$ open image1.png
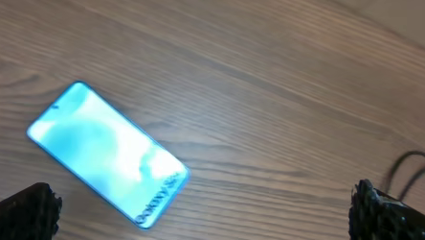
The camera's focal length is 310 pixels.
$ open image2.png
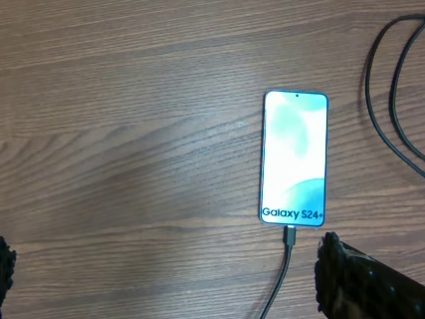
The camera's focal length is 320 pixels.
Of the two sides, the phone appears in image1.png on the left.
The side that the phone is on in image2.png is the right.
